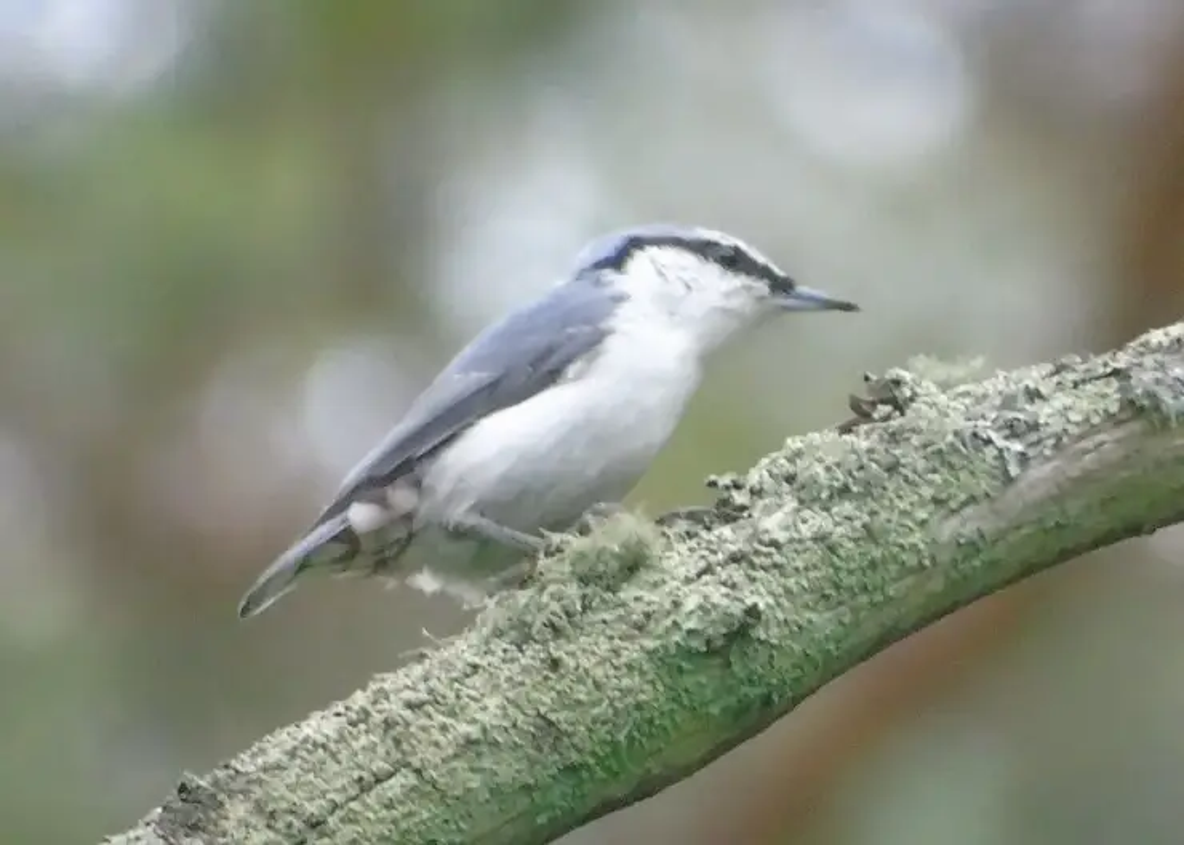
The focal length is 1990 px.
The spot at 1140,188 is more remote from the camera than the bird at pixel 541,415 by twelve centimetres.
Seen from the camera, the spot at 199,12 lies at a depth of forty-eight centimetres.
The camera depth at the spot at 1010,232 is fifty centimetres.
From the bird at pixel 541,415 to the spot at 960,320 it is seventeen centimetres.
The estimated distance from the spot at 199,12 to the spot at 1140,188 is twenty-three centimetres.
